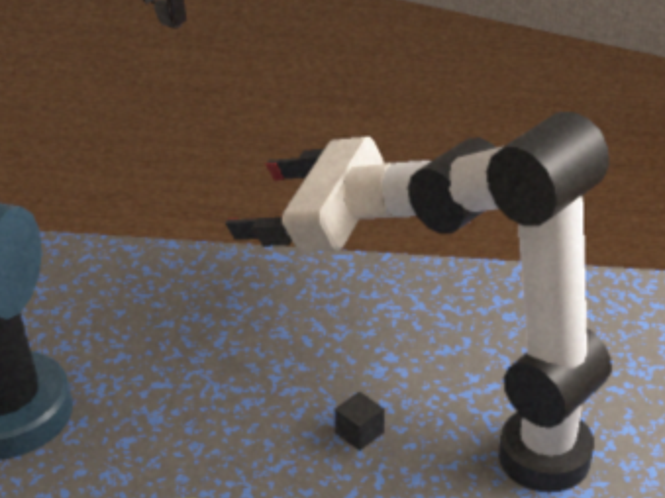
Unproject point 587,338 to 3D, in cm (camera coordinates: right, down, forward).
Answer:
(22.7, 7.9, 98.5)

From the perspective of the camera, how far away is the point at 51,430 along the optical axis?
3.574 ft

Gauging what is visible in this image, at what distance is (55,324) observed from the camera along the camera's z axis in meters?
1.24

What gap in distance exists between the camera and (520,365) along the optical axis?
0.97m

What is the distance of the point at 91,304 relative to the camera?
4.152ft

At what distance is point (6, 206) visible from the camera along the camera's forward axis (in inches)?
39.00

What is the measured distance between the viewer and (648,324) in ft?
4.01

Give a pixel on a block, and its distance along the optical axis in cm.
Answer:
[359, 420], 106.3 cm

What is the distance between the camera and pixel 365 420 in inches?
41.85

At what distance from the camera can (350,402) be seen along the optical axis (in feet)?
3.55
